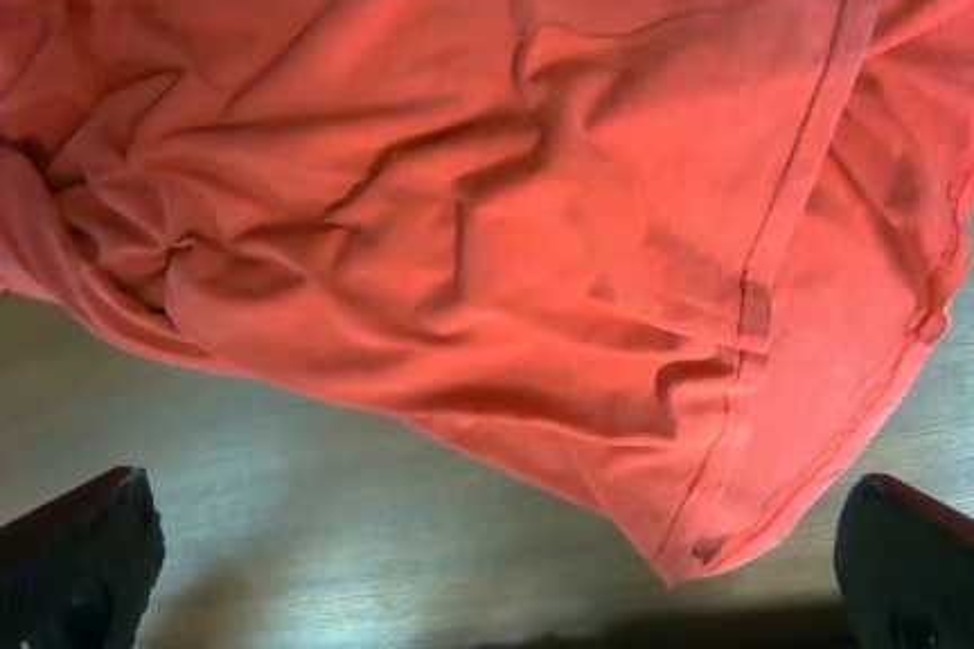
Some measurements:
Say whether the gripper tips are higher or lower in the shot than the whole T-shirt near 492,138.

Lower

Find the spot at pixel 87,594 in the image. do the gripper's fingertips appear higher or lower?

Higher

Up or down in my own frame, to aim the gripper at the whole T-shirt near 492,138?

Down

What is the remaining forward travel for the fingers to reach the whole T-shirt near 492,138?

Approximately 29 centimeters

